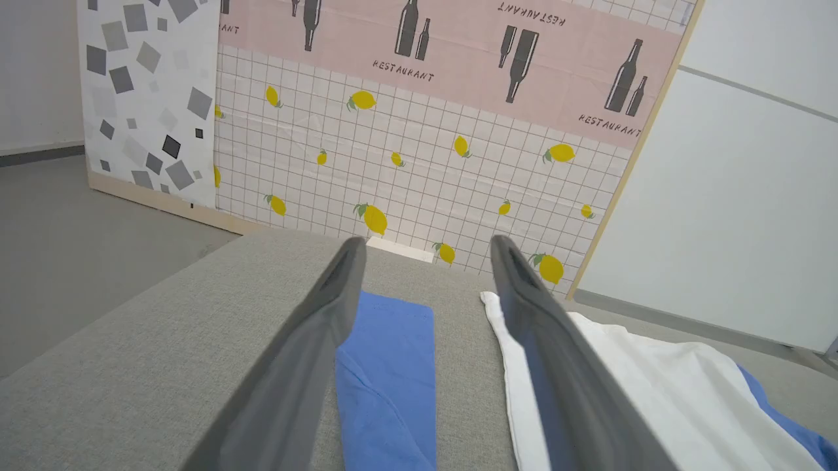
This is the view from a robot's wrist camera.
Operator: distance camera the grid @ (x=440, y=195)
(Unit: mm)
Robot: Roughly 1012 mm.
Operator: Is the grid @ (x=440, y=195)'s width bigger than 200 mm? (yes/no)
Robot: Yes
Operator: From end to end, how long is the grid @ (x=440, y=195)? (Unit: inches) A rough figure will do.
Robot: About 49 in, I think.
